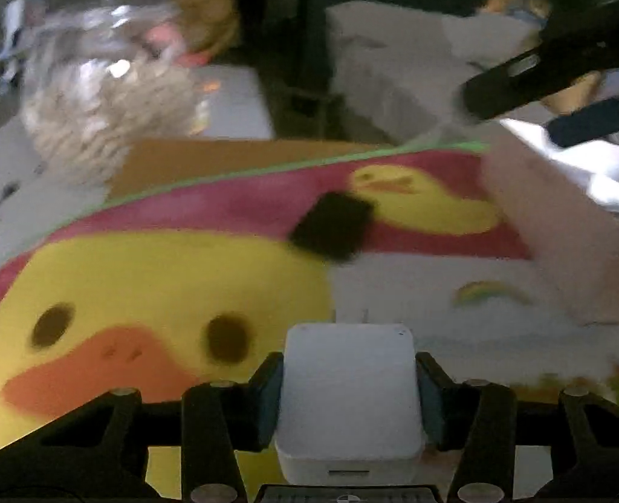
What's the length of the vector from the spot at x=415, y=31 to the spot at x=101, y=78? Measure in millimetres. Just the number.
1765
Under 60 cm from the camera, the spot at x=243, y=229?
yep
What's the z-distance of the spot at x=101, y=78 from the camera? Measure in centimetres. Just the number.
54.5
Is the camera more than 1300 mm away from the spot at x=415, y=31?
yep
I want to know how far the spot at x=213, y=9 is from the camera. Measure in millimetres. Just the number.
1925
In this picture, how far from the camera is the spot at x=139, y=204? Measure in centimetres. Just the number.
30.9
